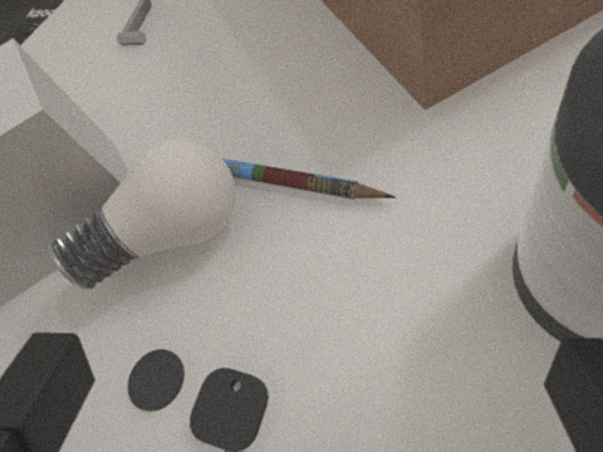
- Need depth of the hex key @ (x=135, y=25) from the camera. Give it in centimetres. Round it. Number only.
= 30
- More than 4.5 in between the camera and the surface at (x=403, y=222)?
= yes
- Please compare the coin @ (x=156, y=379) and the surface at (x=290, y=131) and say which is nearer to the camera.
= coin @ (x=156, y=379)
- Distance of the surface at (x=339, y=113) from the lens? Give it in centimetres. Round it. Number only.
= 23
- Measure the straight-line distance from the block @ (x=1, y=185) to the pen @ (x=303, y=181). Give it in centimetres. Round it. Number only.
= 12
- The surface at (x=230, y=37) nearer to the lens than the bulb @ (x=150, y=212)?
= no
